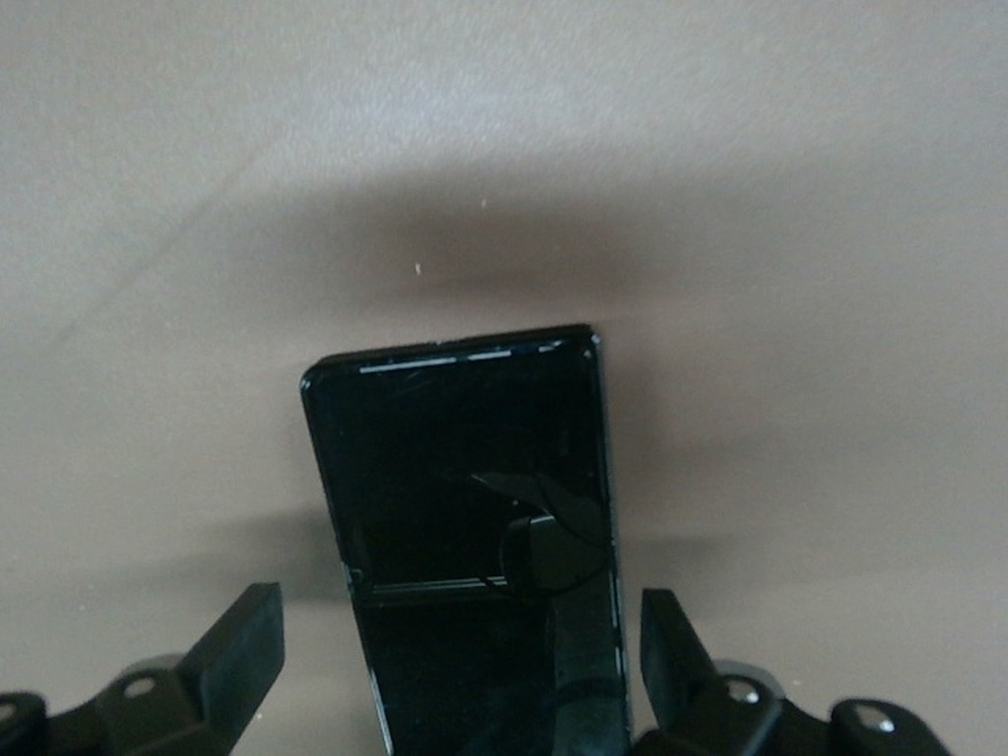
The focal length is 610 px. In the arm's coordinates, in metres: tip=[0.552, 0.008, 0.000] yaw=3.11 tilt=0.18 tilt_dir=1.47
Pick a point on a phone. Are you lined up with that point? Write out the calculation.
Phone: pixel (473, 520)
Where the gripper would land: (467, 602)
Error right in the image ≈ 0.002 m
Error up in the image ≈ 0.027 m
Image right, in the arm's axes = (cos(yaw), sin(yaw)) = (cos(3.11), sin(3.11)) = (-1.000, 0.032)
Image up, in the arm's axes = (-sin(yaw), cos(yaw)) = (-0.032, -1.000)
Move = error right × image right + error up × image up = 0.002 × (-1.000, 0.032) + 0.027 × (-0.032, -1.000) = (-0.003, -0.027) m
New position = tip + move = (0.552, 0.008) + (-0.003, -0.027) = (0.549, -0.019) m
Length of the move = √((-0.003)² + (-0.027)²) = 0.027 m
Lined up (within 0.02 m)? 0.027 ≥ 0.02, so no
